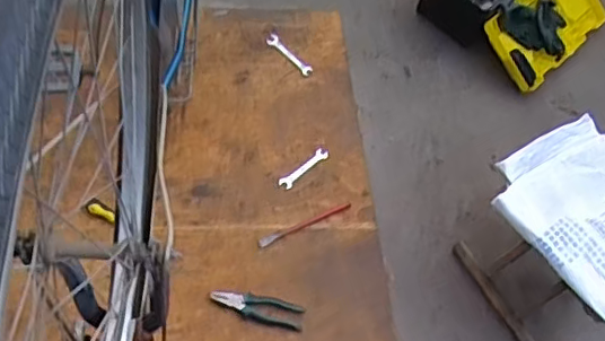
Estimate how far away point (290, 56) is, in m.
1.670
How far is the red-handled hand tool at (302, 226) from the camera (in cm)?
142.4
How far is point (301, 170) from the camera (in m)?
1.494
